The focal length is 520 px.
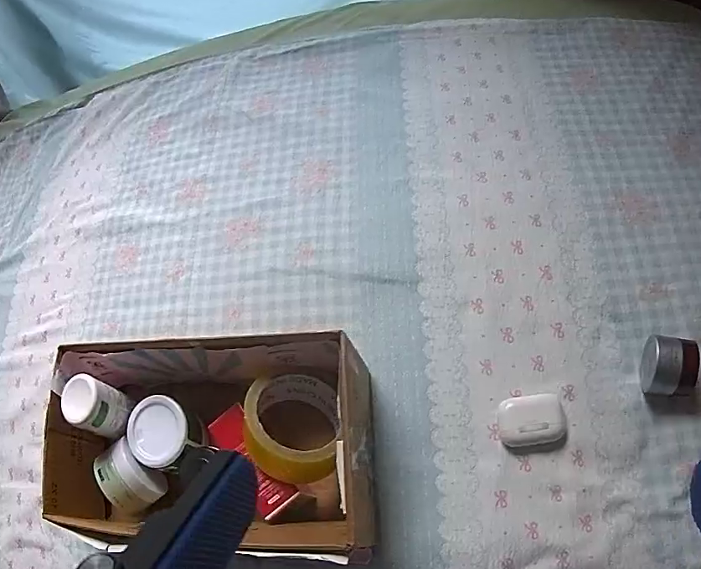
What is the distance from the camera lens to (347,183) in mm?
580

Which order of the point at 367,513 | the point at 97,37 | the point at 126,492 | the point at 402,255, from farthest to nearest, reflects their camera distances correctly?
the point at 97,37, the point at 402,255, the point at 126,492, the point at 367,513

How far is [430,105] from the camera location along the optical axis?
60.6 centimetres

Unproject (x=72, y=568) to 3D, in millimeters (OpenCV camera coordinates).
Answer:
(-340, 306, 458)

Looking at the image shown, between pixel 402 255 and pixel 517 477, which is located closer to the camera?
pixel 517 477

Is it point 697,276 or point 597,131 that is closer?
point 697,276

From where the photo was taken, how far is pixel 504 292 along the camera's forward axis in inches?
18.86

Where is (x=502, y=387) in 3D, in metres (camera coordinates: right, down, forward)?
(0.136, 0.093, 0.442)

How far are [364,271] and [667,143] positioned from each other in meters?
0.386

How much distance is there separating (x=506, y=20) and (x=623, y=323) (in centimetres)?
48.0

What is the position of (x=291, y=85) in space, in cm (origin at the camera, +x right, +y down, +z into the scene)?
(-9.2, -27.6, 68.2)

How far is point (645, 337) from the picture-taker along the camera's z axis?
1.383 ft

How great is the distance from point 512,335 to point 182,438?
0.323m

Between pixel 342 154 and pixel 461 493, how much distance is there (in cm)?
40.0

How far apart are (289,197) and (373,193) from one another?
0.332ft

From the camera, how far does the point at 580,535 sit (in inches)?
14.28

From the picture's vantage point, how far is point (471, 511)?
1.314 feet

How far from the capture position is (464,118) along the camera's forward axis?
0.585 metres

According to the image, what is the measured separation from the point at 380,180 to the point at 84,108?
2.014 ft

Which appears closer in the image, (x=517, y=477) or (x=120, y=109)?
(x=517, y=477)

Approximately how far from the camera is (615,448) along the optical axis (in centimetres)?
38.9

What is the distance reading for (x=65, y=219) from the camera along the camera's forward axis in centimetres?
69.2

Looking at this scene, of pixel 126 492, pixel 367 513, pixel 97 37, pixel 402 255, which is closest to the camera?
pixel 367 513
